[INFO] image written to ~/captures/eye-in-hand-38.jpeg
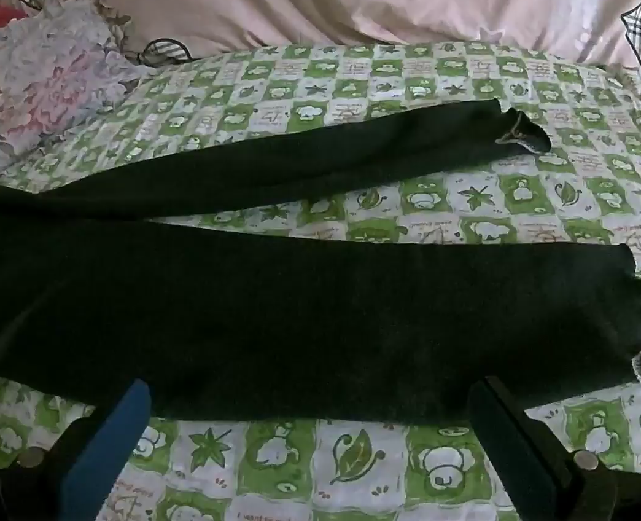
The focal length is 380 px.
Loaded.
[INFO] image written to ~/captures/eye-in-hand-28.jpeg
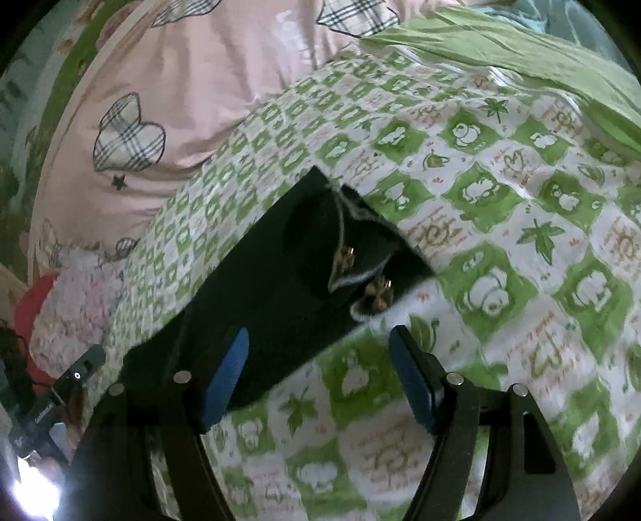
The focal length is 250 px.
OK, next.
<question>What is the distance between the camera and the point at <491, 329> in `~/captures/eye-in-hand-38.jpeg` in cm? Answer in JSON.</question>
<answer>{"value_cm": 18.4}</answer>
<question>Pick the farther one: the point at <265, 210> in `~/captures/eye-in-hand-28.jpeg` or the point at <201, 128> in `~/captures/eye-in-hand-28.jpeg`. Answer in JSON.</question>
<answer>{"value": "point at <201, 128> in `~/captures/eye-in-hand-28.jpeg`"}</answer>
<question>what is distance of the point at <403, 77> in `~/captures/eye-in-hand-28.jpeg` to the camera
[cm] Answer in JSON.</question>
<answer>{"value_cm": 22.9}</answer>
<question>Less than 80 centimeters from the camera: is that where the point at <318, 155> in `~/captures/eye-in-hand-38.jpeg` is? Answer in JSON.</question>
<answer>{"value": true}</answer>
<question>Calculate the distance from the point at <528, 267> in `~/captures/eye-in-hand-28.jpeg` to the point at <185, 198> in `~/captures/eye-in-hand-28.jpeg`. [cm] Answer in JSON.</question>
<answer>{"value_cm": 52.5}</answer>
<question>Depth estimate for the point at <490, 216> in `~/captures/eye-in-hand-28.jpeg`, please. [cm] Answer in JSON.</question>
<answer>{"value_cm": 11.4}</answer>
